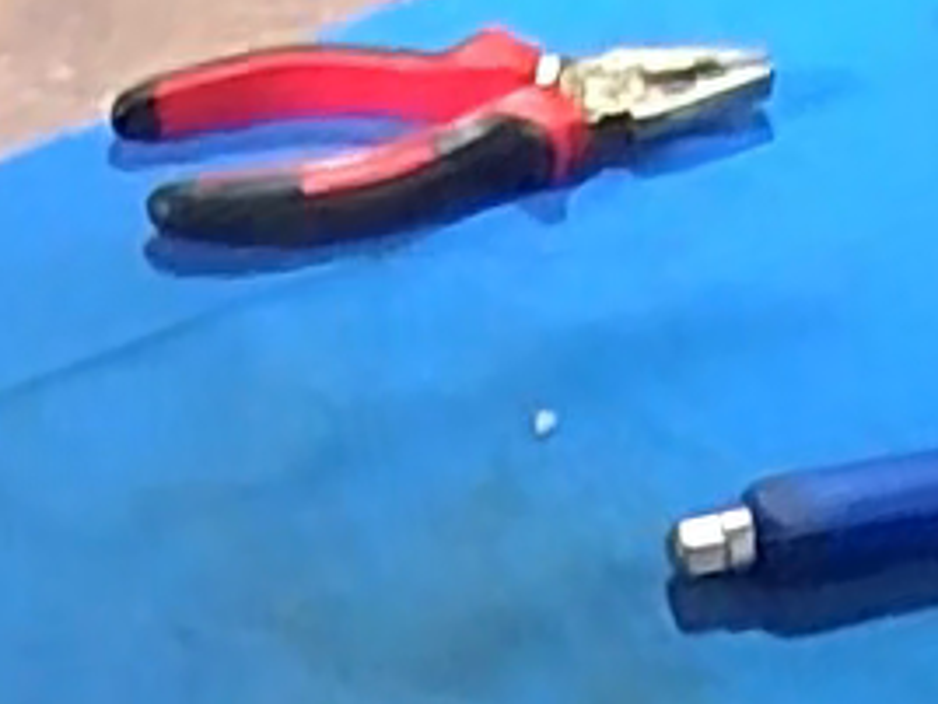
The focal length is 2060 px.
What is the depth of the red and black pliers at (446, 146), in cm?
51.9
